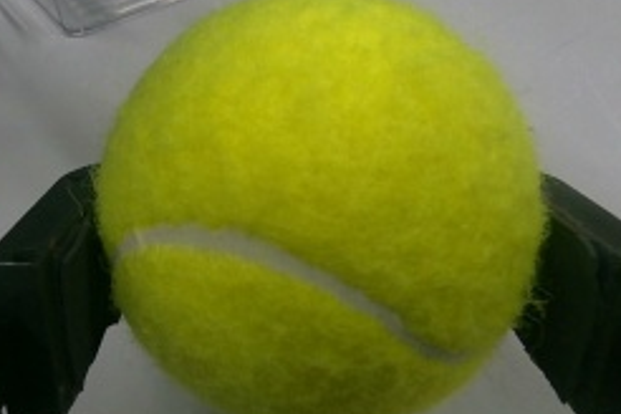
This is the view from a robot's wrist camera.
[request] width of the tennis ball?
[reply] 4.9 centimeters
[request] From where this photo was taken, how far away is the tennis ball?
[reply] 4.9 centimeters
